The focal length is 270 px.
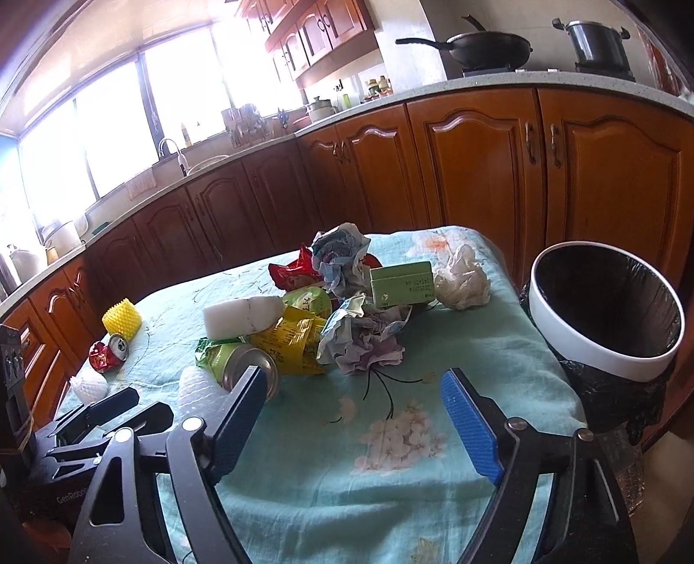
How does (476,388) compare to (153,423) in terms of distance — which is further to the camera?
(476,388)

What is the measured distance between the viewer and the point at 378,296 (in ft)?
0.601

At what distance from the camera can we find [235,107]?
137.7cm

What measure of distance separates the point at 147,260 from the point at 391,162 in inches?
52.74

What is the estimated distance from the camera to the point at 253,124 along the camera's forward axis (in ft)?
4.778

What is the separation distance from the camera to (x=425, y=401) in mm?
177

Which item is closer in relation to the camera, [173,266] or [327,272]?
[327,272]

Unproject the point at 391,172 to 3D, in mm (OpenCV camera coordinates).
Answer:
(151, -486, 947)

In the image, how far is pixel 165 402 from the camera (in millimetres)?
245

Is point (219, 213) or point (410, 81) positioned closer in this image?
point (410, 81)

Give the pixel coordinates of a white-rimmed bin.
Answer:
[607,366]

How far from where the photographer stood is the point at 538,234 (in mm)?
601

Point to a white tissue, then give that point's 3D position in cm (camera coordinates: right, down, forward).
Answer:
(462, 280), at (9.8, -1.6, 22.4)

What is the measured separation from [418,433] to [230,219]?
4.844 feet

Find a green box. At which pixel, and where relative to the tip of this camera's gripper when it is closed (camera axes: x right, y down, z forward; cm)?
(401, 283), offset (3.3, -4.6, 5.3)

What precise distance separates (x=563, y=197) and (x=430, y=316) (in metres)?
0.584

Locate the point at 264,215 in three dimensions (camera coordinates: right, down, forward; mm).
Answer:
(-501, -474, 1425)

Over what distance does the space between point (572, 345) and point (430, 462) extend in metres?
0.140

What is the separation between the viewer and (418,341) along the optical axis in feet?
0.736

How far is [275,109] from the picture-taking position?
1551mm
